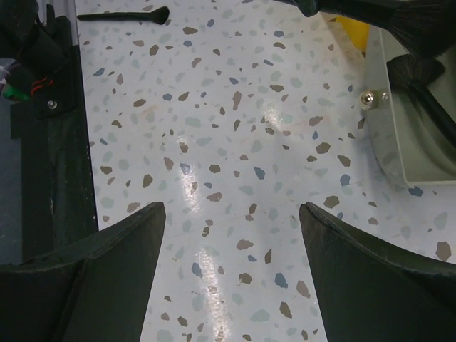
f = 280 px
**Question:** How much approach distance remains between the fingertips and the brush at column 410, row 74?
**Answer:** 22.3 cm

**Question:** In this wrist-cam shot, is the brush at column 410, row 74 right of the fingers? (Y/N)
**Answer:** Y

